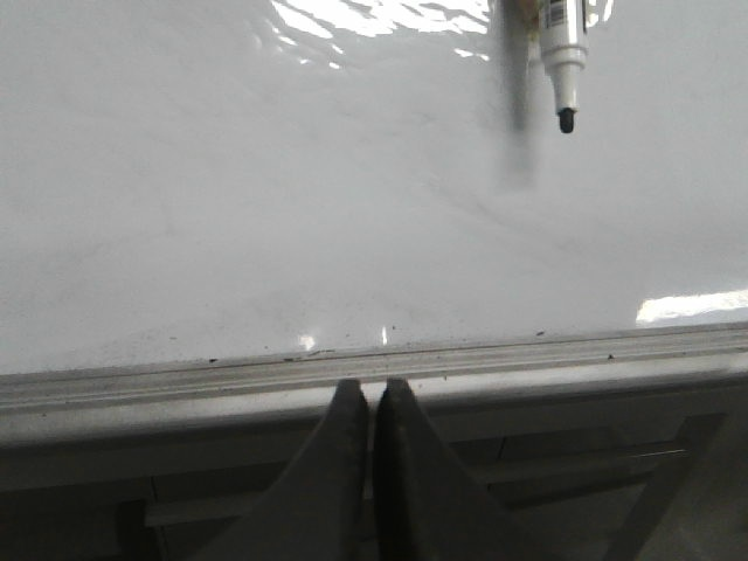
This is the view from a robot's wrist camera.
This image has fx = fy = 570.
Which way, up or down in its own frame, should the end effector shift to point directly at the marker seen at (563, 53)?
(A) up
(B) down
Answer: (A)
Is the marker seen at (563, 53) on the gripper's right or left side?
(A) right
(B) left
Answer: (A)
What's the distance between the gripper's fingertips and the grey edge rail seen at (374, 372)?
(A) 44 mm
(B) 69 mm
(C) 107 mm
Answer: (B)
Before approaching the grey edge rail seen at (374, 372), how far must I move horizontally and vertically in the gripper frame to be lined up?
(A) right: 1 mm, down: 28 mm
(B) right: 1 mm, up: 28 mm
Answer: (A)
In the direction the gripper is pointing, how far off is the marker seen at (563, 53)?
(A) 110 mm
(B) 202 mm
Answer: (A)
